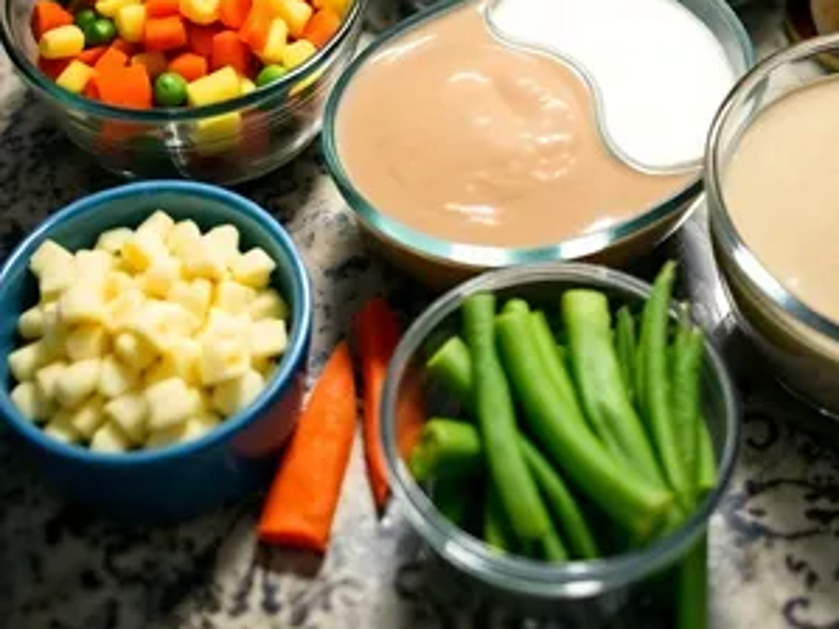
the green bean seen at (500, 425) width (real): 11mm
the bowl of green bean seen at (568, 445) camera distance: 709mm
